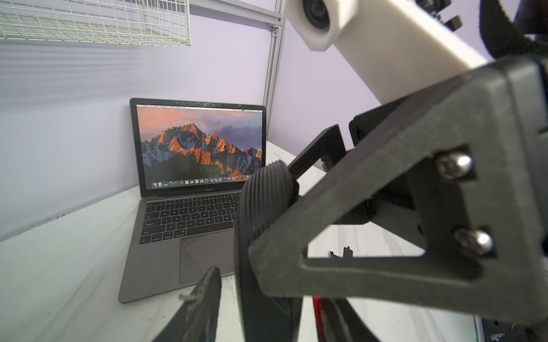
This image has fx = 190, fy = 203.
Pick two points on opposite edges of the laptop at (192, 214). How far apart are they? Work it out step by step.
True size ≈ 34.9 cm
Edges: (188, 286), (199, 102)
Size in pixels = √((199 − 188)² + (286 − 102)²) = 184 px
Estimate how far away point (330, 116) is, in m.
0.66
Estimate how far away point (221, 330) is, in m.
0.28
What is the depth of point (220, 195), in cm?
48.8
